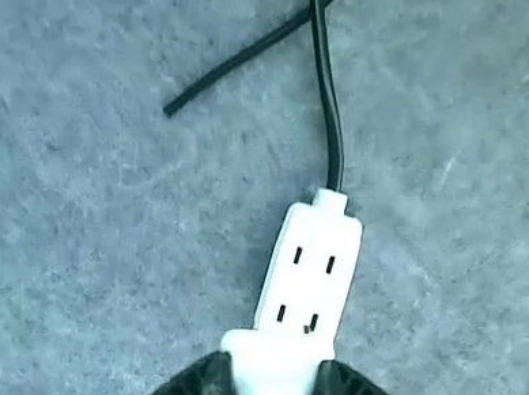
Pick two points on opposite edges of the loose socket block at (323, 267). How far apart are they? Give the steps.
Real size ≈ 2.9 cm
Endpoints: (273, 253), (353, 275)
Size in pixels = √((353 - 273)² + (275 - 253)²) = 83 px
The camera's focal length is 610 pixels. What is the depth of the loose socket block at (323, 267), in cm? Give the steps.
Distance = focal length × real size / size in pixels = 610 × 2.9 / 83 = 21.3 cm
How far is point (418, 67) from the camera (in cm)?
22.8
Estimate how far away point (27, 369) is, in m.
0.226
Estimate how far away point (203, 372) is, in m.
0.124
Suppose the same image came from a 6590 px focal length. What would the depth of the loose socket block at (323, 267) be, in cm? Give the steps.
Distance = focal length × real size / size in pixels = 6590 × 2.9 / 83 = 230.3 cm
